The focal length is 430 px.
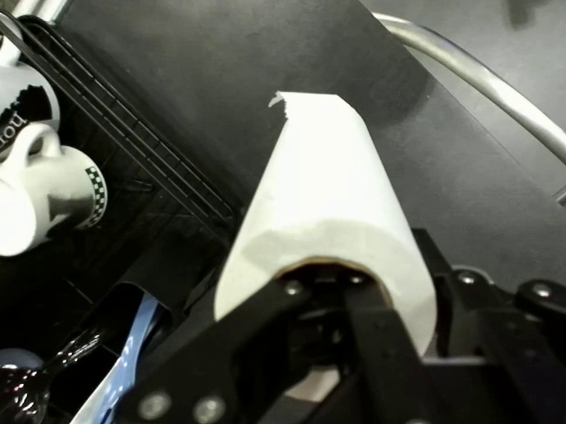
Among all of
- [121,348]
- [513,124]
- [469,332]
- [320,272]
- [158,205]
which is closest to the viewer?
[469,332]

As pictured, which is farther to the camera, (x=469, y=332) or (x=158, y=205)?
(x=158, y=205)

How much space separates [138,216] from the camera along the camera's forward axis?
45.4cm

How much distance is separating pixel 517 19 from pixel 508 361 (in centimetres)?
130.9

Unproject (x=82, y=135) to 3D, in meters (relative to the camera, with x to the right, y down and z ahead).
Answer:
(-0.194, -0.075, 0.435)

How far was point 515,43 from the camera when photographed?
3.735 ft

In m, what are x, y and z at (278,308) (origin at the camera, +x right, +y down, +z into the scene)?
(-0.001, 0.024, 0.109)

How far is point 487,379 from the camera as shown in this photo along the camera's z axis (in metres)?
0.087

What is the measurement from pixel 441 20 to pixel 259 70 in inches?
37.92

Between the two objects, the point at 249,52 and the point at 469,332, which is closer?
the point at 469,332

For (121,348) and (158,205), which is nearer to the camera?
(121,348)

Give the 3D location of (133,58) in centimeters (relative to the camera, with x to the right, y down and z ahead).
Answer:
(-14.8, -15.3, 44.0)

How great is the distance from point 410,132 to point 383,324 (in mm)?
333

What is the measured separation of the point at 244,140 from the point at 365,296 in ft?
1.114

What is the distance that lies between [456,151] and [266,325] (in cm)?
34.5

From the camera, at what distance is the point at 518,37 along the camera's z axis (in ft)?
3.713

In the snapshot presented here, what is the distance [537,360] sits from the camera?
0.274 ft

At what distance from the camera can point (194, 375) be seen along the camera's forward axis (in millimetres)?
88

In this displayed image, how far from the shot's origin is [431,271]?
13.5cm

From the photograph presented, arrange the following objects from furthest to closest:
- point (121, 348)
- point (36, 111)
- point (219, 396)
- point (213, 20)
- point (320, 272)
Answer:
1. point (213, 20)
2. point (36, 111)
3. point (121, 348)
4. point (320, 272)
5. point (219, 396)

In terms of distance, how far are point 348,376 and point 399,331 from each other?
1.5 cm

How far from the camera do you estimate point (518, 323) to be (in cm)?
9.6

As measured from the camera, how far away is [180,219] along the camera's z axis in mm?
440
